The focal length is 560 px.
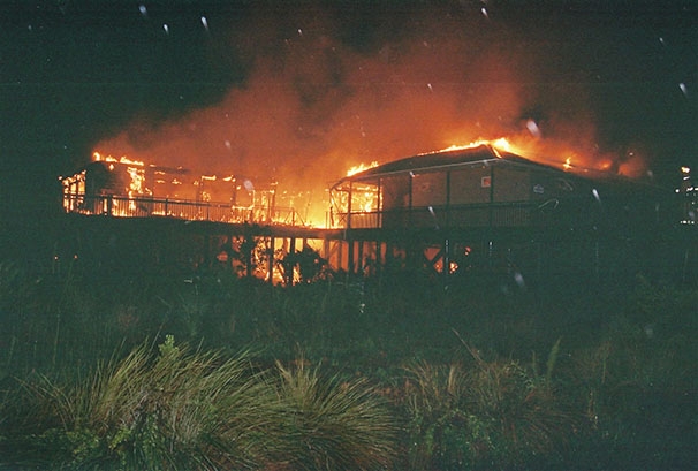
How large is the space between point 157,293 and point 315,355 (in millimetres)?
7548

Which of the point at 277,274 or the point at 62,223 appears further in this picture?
the point at 277,274

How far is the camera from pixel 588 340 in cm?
1090

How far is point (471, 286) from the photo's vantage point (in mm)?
18047

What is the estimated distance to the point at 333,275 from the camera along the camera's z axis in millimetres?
18094

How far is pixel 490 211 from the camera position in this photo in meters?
20.4

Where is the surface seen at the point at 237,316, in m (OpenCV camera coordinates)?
(-2.22, 1.61, 11.26)

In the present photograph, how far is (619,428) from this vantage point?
5.84 metres

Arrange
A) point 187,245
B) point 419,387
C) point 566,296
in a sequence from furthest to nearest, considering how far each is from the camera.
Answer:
point 187,245 > point 566,296 > point 419,387

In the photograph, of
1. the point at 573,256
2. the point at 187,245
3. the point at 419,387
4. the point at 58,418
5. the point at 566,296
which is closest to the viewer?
the point at 58,418

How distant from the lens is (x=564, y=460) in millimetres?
5309

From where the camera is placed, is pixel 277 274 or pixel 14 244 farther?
pixel 277 274

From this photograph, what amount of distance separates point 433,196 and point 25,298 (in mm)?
20085

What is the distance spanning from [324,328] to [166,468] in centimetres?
665

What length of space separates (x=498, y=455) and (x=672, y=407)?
9.72ft

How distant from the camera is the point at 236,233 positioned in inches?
1016

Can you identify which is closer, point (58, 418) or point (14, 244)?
point (58, 418)

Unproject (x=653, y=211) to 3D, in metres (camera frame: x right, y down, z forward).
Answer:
(12.44, -0.99, 22.98)

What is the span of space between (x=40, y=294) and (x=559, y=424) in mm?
9499

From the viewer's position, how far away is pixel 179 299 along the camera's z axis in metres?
12.8

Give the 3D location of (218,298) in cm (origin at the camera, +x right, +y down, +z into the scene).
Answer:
(-296, 144, 1277)

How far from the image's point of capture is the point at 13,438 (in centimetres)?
436

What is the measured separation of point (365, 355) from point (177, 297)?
20.4 ft
